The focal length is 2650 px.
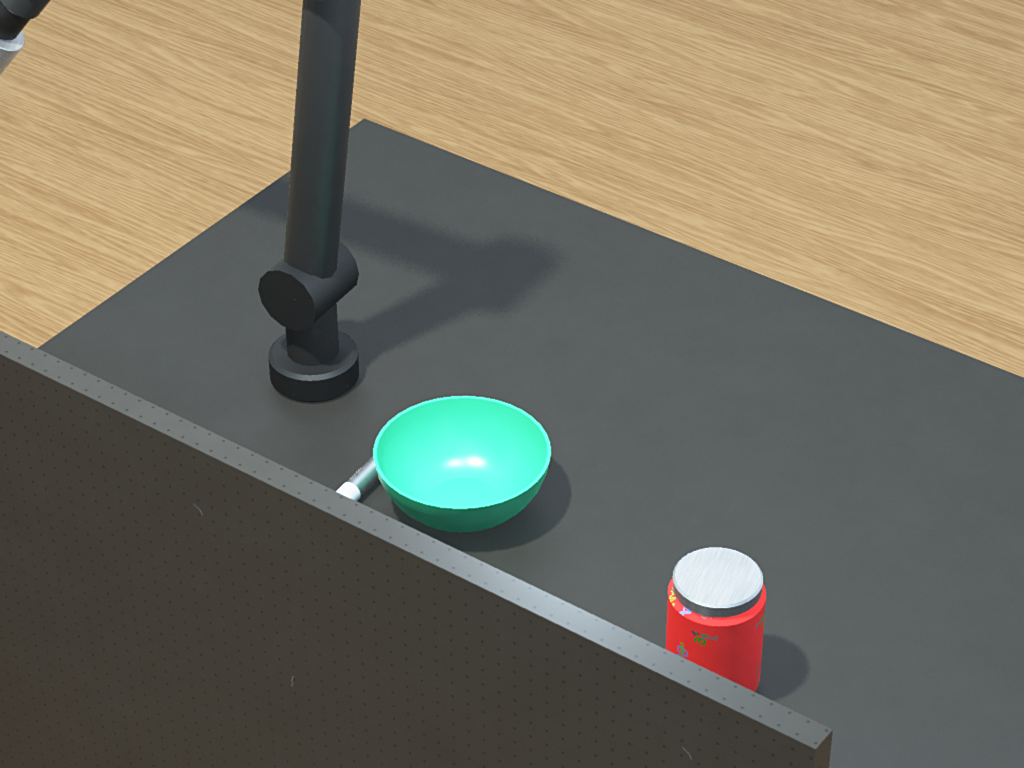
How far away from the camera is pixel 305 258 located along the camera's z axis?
2620 mm

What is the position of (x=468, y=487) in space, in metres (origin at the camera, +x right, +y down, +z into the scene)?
(-0.043, 0.102, 2.601)

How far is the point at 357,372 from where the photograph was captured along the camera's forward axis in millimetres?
2733

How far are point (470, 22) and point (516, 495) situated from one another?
7.905 feet

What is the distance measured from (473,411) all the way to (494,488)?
8.1cm

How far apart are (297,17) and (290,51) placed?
0.393ft

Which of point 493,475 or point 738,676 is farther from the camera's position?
point 493,475

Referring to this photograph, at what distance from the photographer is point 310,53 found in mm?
2462

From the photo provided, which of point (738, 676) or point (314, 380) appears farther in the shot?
point (314, 380)

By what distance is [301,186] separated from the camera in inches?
100.98

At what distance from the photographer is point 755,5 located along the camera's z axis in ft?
15.828

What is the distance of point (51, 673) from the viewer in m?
2.060

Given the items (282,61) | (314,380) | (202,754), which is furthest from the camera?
(282,61)

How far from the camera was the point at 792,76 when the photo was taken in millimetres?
4628

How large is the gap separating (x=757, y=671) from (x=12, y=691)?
2.181ft

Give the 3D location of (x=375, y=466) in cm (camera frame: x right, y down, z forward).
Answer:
(-13.4, 8.1, 260.2)

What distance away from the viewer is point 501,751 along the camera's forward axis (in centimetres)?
175.4
